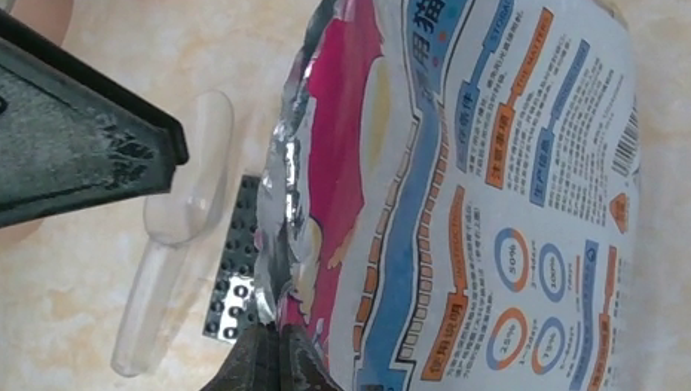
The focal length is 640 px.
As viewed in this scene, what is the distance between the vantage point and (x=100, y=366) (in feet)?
1.67

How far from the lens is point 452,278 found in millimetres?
209

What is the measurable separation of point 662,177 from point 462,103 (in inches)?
10.15

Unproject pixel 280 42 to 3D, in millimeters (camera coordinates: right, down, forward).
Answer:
(-54, -122, 524)

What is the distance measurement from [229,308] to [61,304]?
168 millimetres

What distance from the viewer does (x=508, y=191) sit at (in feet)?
0.80

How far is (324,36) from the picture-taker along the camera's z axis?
0.15m

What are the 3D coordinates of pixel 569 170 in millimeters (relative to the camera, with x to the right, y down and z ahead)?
(94, -10, 281)

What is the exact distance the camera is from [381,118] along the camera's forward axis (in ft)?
0.57

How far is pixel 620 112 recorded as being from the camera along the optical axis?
0.31 metres

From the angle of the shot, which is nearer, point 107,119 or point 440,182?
point 107,119

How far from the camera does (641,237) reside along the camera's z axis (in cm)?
41.7

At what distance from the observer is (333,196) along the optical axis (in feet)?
0.51

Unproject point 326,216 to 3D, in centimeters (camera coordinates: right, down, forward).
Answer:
(-0.5, 0.5, 15.1)

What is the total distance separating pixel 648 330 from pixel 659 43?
7.29 inches

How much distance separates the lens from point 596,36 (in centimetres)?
27.7

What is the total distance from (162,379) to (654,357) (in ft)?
1.14

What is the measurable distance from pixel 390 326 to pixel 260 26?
1.315 ft

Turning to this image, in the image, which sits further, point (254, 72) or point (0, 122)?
point (254, 72)

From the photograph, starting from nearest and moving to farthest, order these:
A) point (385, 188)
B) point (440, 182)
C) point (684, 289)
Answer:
point (385, 188), point (440, 182), point (684, 289)

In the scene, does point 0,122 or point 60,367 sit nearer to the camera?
point 0,122

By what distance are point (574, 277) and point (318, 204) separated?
6.75 inches

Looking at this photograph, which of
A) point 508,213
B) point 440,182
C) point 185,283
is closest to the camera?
point 440,182
